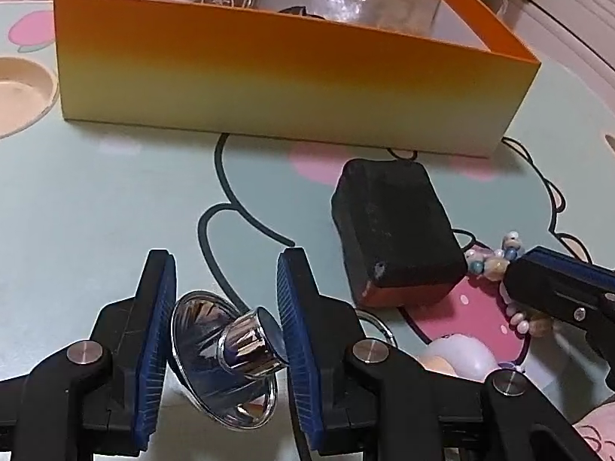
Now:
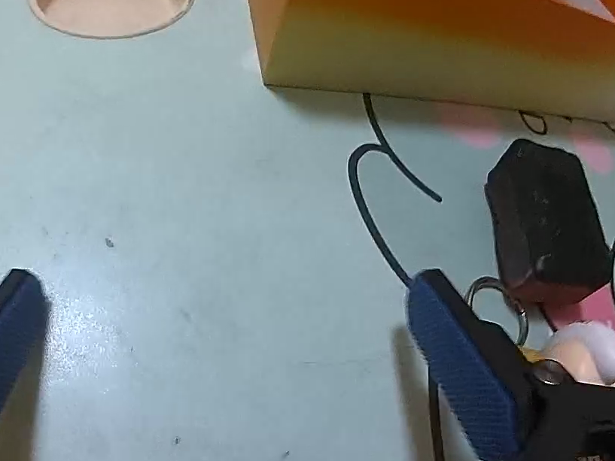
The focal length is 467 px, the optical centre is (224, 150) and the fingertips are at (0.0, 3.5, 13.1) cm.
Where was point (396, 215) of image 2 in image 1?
[243, 261]
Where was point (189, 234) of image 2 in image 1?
[54, 303]
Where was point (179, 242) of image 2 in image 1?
[46, 311]
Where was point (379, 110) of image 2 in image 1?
[232, 166]
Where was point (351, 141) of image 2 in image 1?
[202, 201]
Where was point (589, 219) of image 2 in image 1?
[433, 218]
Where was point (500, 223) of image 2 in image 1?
[345, 243]
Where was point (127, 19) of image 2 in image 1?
[4, 119]
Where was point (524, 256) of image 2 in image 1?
[362, 267]
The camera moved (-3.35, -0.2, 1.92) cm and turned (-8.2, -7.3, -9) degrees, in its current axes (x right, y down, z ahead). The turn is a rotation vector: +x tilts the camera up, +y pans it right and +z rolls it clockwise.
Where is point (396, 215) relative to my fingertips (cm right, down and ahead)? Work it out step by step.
Same point in image 1: (243, 261)
Lens distortion: too large to triangulate
Depth ≈ 14.9 cm
Right of the camera ≈ 5.8 cm
Down from the camera ≈ 2.2 cm
Offset = (right, down, depth) − fingertips = (5.8, 2.2, 14.9) − (0.0, 3.5, 13.1) = (5.8, -1.3, 1.8) cm
Would closing now pinch that exact spot? no
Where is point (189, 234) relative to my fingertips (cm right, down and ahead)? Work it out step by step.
Same point in image 1: (54, 303)
Lens distortion: too large to triangulate
Depth ≈ 13.6 cm
Right of the camera = (x − centre x) × depth ÷ focal length = (189 − 224) × 13.6 ÷ 467 = -1.0 cm
Down from the camera = (y − centre y) × depth ÷ focal length = (234 − 150) × 13.6 ÷ 467 = 2.4 cm
Offset = (right, down, depth) − fingertips = (-1.0, 2.4, 13.6) − (0.0, 3.5, 13.1) = (-1.0, -1.1, 0.5) cm
Would closing now pinch that exact spot? maybe
